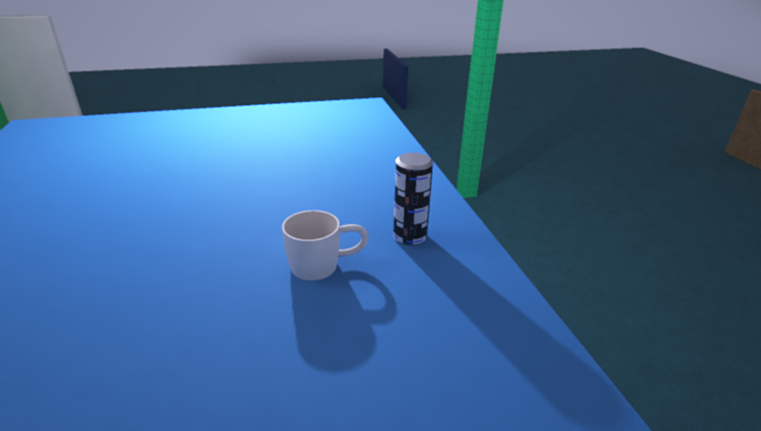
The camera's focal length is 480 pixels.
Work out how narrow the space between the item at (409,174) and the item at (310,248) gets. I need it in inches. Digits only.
2.4

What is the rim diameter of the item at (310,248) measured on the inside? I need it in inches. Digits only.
2.8

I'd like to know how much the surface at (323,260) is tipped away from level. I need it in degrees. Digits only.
85

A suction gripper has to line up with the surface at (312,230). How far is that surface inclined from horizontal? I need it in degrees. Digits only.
87

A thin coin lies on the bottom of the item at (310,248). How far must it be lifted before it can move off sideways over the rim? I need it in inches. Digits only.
2.6

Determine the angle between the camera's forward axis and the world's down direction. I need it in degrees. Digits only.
59

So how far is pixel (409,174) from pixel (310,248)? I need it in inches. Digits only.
6.7

